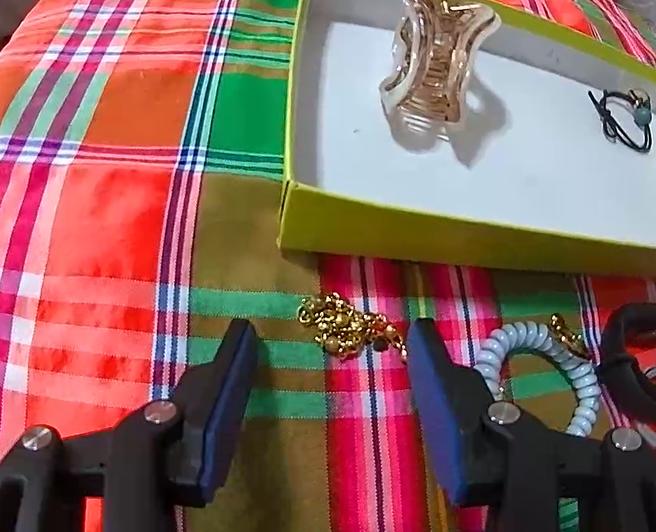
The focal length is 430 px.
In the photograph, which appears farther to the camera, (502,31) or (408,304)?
(502,31)

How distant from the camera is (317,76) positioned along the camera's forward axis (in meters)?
0.180

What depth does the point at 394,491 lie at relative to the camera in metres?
0.118

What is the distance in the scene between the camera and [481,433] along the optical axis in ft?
0.255

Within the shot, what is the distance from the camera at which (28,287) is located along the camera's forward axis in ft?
0.382

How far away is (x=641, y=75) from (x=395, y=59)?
199mm

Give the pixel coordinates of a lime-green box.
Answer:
[476, 238]

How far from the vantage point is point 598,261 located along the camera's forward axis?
148 millimetres

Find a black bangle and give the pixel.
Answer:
(643,361)

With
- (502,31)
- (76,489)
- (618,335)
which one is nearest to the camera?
(76,489)

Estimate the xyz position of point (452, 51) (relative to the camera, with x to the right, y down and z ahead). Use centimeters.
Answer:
(5.0, -8.5, 15.1)

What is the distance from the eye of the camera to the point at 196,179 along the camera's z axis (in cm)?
14.7

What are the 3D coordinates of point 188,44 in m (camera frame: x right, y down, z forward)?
(-0.067, -0.104, 0.177)

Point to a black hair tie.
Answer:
(626, 109)

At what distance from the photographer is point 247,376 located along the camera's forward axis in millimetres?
106

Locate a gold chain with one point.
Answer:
(347, 333)

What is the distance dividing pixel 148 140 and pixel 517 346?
0.517 feet

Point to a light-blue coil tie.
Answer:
(546, 368)

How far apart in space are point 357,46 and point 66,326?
0.598ft

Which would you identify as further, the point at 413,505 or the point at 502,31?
the point at 502,31

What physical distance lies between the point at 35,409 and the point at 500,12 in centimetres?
28.1

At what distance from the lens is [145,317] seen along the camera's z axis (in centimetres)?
12.3
